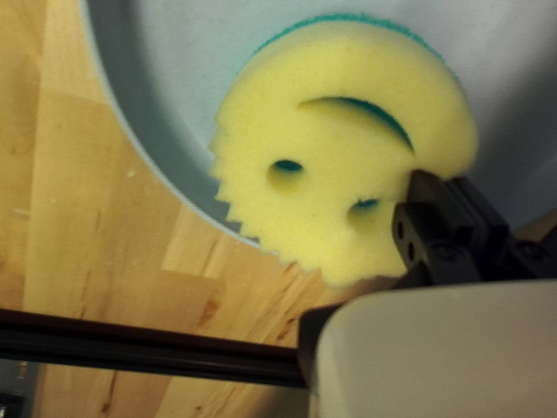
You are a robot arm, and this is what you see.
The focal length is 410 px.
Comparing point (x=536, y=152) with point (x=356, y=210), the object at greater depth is point (x=536, y=152).
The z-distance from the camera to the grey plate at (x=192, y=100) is eighteen centimetres.
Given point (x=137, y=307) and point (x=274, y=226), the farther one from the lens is point (x=137, y=307).
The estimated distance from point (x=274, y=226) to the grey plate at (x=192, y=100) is seven centimetres.
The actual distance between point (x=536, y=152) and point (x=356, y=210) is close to eleven centimetres.
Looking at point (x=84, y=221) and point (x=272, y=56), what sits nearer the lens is point (x=272, y=56).
